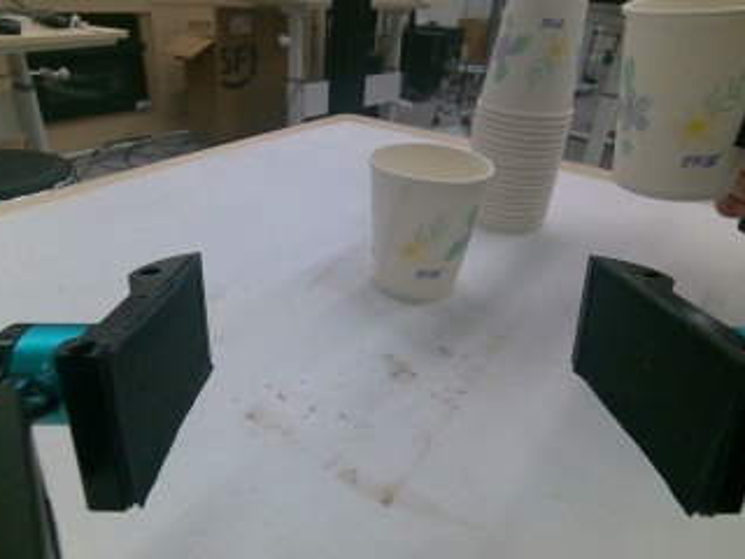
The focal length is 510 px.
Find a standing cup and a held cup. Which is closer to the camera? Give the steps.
Standing cup: pixel (429, 220), depth ≈ 27.5 cm
Held cup: pixel (704, 94), depth ≈ 20.5 cm
Comparison: 20.5 < 27.5
Closer: held cup
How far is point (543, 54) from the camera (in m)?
0.342
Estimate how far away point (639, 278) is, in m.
0.089
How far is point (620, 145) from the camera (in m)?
0.242
